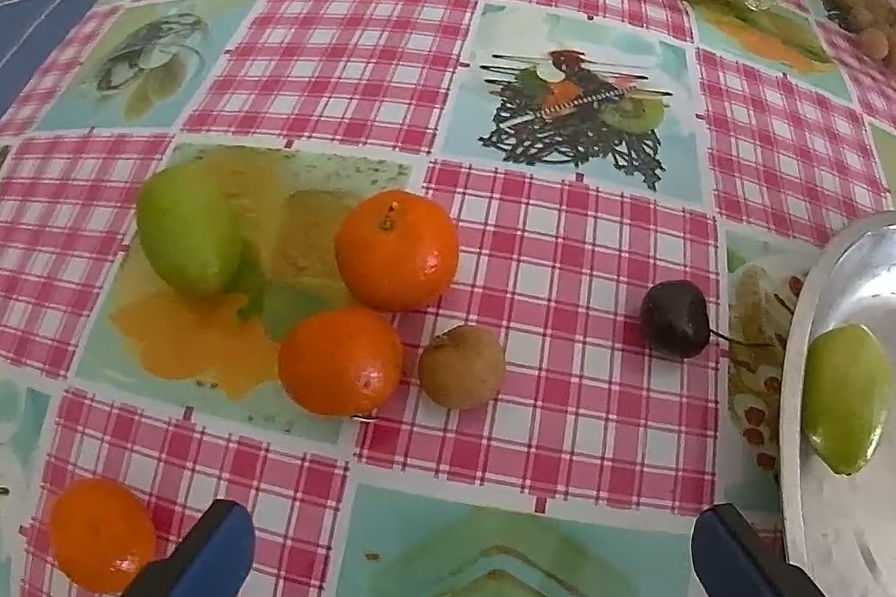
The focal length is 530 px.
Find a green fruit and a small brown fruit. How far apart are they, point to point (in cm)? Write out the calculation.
Green fruit: pixel (189, 228), depth ≈ 15.7 cm
Small brown fruit: pixel (460, 366), depth ≈ 15.3 cm
Gap in the image plane ≈ 10.2 cm
Depth gap = 15.7 − 15.3 = 0.4 cm
Distance = √(gap in the image plane² + depth gap²) = √(10.2² + 0.4²) = 10.2 cm
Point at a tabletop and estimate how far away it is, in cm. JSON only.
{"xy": [305, 71], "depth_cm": 22.2}
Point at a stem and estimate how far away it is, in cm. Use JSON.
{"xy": [735, 337], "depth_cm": 18.5}
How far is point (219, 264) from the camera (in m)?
0.16
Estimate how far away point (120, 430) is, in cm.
15.9
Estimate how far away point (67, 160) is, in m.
0.20
